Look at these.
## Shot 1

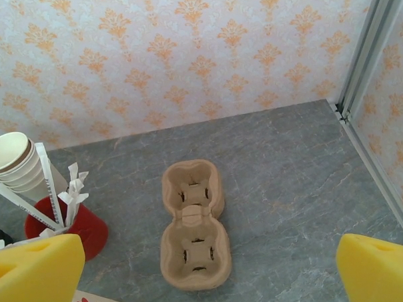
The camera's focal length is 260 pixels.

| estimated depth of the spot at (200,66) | 56cm |
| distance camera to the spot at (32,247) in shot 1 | 8cm |
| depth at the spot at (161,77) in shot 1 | 57cm |
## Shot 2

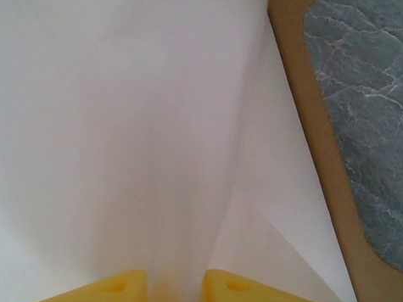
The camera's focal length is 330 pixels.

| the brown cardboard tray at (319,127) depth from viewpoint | 13cm |
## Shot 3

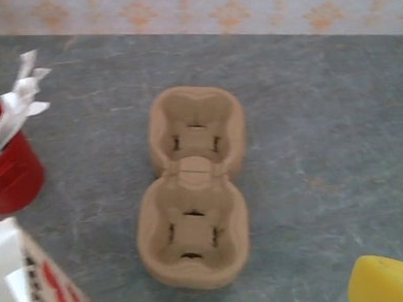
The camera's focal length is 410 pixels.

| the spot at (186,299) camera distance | 45cm |
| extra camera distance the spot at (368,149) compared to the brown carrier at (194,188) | 14cm |
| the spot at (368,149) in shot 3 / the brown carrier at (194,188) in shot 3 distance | 27cm |
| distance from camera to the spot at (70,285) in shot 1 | 9cm |
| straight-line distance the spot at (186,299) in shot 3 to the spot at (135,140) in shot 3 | 21cm |
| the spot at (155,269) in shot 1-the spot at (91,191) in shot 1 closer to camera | the spot at (155,269) in shot 1 |
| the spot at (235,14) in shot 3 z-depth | 62cm |
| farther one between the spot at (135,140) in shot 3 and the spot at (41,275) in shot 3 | the spot at (135,140) in shot 3 |
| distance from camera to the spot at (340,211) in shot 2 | 14cm |
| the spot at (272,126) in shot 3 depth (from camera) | 56cm |
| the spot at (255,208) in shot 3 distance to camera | 51cm |
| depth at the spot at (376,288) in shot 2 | 14cm |
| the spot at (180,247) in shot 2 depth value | 12cm |
